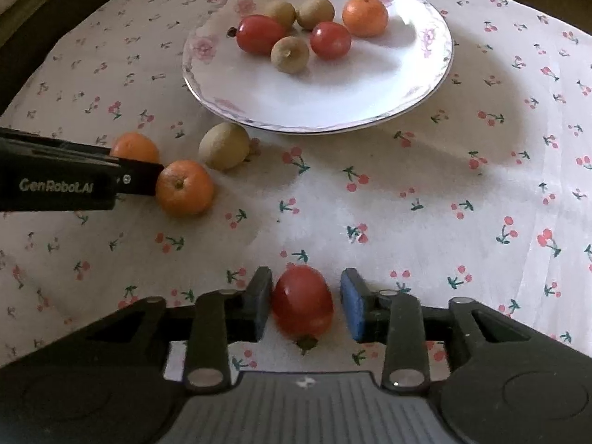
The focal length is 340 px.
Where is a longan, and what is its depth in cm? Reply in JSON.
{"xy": [225, 145], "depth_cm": 18.9}
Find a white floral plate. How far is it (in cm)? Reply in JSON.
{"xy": [325, 103], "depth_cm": 21.5}
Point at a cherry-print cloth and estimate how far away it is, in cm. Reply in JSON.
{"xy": [508, 177], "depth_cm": 18.5}
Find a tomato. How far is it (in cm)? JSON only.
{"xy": [302, 302], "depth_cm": 13.0}
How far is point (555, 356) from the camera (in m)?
0.053
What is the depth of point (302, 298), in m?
0.131
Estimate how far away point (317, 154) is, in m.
0.204
